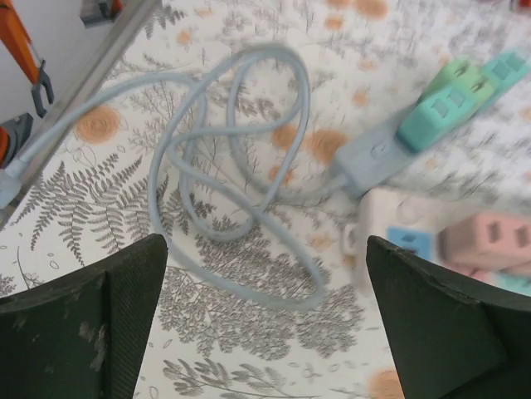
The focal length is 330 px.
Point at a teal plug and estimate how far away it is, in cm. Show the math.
Location: (508, 68)
Edge pixels: (485, 65), (507, 90)
Span in pixels = √((507 − 485)² + (90 − 65)²) = 33 px
Real span ≈ 2.6 cm
Depth = focal length × real span ÷ span in pixels = 330 × 2.6 ÷ 33 = 26.0 cm
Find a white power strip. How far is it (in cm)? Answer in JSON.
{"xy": [410, 220], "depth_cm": 25.0}
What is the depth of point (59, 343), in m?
0.07
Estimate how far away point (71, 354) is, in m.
0.08
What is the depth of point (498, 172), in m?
0.31
